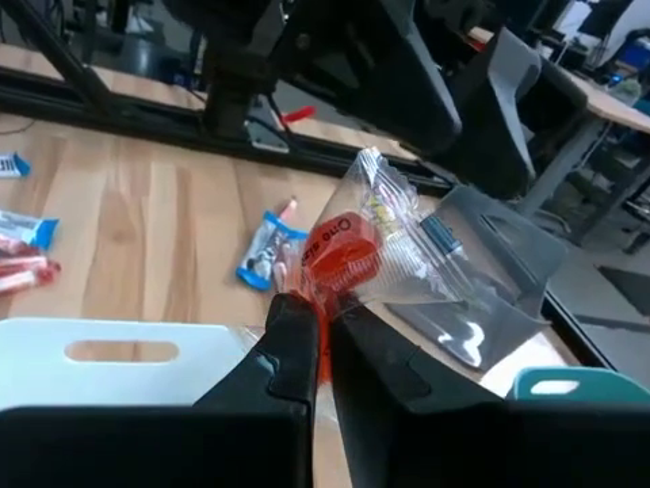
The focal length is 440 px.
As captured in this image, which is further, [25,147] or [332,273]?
[25,147]

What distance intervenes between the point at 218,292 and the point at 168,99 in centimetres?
34.9

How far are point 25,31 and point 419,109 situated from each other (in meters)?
0.450

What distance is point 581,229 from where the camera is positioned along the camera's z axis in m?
3.055

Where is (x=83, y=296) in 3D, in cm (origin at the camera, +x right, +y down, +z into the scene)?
(-17.6, 3.8, 30.7)

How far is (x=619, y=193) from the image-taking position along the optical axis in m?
2.892

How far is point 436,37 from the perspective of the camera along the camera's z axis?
0.187 metres

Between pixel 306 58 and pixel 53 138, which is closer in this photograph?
pixel 306 58

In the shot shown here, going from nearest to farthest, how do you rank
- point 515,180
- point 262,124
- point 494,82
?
1. point 515,180
2. point 494,82
3. point 262,124

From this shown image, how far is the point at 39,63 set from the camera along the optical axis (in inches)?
20.97

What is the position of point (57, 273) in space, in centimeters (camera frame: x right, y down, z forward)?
(-20.0, 2.2, 31.3)

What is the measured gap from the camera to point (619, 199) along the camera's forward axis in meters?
2.920

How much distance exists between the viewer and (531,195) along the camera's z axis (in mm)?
2870

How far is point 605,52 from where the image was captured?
3.511 m

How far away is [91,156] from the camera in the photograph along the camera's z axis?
0.436 meters

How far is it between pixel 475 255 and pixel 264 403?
532 millimetres

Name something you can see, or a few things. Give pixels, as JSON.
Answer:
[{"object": "clear crinkled wrapper", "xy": [378, 244]}]

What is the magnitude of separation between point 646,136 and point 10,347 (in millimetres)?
3481
